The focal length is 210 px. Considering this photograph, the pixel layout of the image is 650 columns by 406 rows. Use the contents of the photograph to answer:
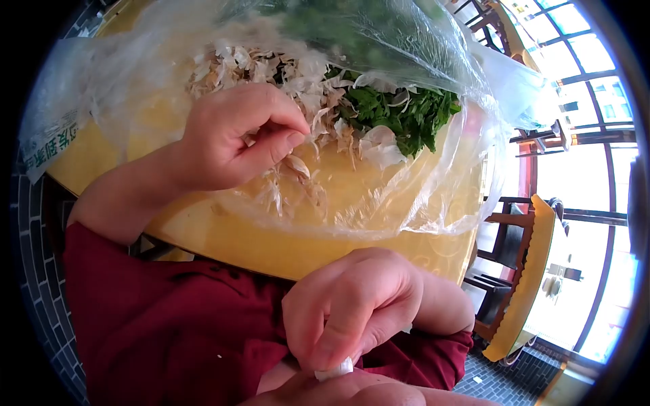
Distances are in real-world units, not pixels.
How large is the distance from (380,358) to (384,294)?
0.156 metres

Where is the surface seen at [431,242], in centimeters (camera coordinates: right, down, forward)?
(15.7, 5.3, 28.1)

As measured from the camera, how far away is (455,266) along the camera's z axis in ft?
0.977

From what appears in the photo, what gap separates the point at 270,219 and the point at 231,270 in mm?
74

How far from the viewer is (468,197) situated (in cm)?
29.3

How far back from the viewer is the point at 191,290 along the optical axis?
0.143 m

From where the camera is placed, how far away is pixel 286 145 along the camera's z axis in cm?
14.1

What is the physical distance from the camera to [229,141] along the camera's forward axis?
4.64 inches

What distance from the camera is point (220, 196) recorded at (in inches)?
8.28

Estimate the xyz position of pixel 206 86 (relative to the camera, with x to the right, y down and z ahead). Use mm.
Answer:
(-129, -129, 167)

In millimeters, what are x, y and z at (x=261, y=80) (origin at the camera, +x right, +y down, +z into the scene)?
(-68, -131, 179)

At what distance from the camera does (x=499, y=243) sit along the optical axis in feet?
2.671

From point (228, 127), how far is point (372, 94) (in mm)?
164

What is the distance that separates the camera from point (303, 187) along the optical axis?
0.228m

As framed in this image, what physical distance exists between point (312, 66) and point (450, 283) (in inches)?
10.78

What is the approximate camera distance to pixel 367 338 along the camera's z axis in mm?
96
